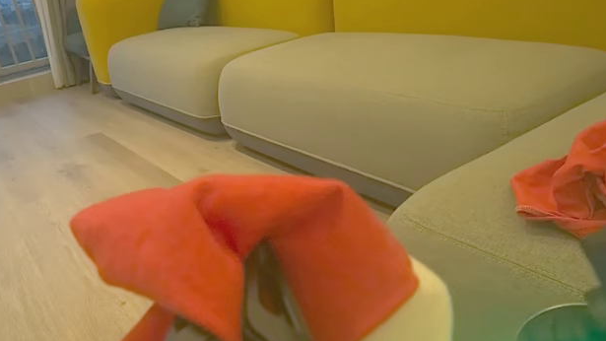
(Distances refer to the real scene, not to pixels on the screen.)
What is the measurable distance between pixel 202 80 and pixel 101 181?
22.59 inches

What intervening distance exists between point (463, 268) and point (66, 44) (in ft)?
11.752

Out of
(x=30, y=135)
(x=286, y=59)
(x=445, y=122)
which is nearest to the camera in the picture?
(x=445, y=122)

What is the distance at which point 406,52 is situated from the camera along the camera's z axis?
1.485m

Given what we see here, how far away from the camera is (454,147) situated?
1105mm

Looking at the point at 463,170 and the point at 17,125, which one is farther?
the point at 17,125

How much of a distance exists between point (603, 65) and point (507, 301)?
902mm

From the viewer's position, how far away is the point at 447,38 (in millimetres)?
1585

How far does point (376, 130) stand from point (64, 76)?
9.989 ft

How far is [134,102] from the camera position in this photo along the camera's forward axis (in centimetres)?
268.0

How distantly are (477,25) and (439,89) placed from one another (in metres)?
0.617

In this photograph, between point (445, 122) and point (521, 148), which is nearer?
point (521, 148)

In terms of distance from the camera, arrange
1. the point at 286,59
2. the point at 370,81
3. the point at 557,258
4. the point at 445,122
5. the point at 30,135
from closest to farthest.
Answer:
the point at 557,258
the point at 445,122
the point at 370,81
the point at 286,59
the point at 30,135

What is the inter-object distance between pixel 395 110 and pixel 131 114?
1.822 meters

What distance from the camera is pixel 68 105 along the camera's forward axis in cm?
294.6

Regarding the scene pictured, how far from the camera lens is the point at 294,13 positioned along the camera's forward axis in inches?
90.34

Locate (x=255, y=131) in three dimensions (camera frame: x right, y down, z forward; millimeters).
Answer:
(-179, -141, 1757)

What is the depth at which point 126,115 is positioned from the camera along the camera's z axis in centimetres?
256.6

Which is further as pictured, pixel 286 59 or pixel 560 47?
pixel 286 59

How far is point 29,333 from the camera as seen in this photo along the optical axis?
3.335ft

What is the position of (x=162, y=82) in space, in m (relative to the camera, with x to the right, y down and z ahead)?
(-0.669, -0.415, 2.228)

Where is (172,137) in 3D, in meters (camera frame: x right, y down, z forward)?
(-0.602, -0.151, 2.162)

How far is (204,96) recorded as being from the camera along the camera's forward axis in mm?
1968
